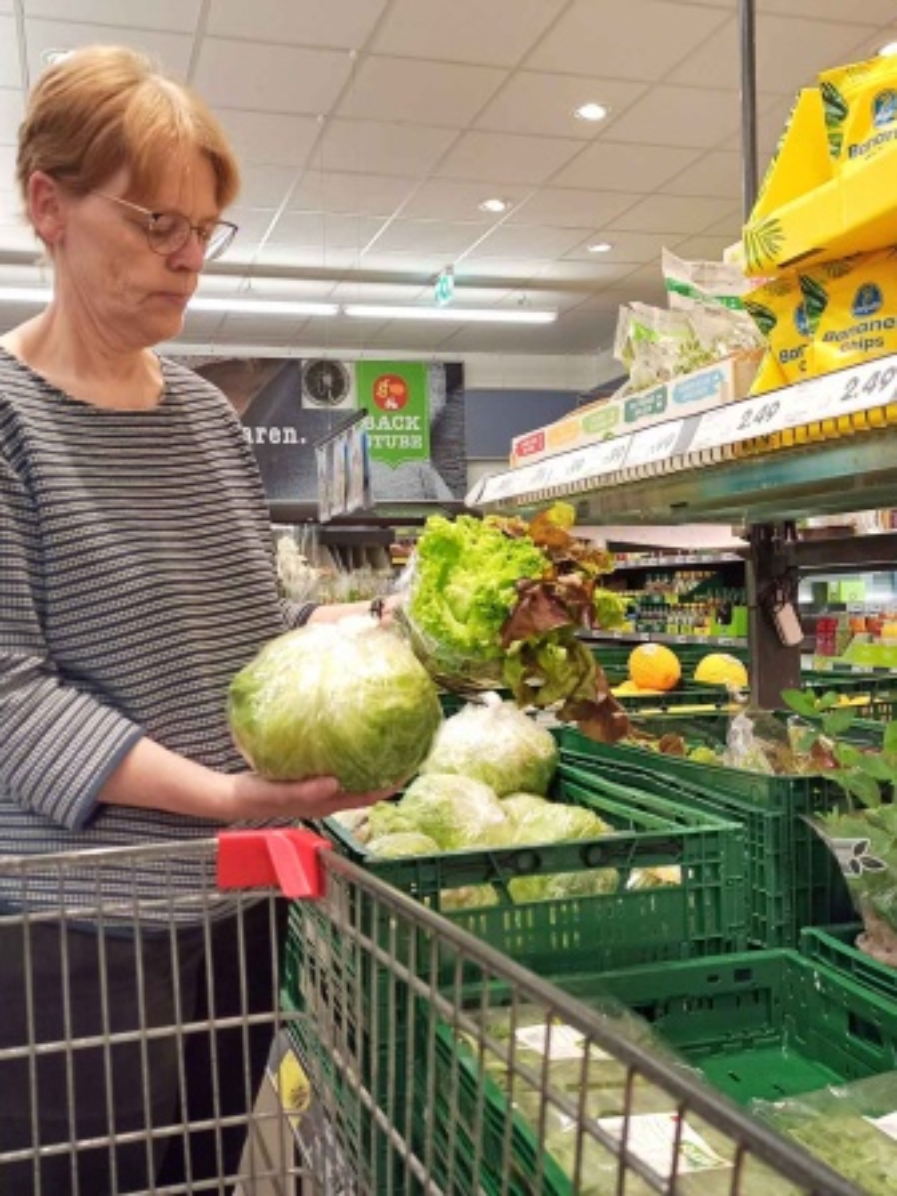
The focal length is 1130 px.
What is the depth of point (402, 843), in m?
1.793
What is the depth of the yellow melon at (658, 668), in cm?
327.7
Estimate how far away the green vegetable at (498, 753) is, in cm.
222.9
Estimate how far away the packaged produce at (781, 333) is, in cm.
134.2
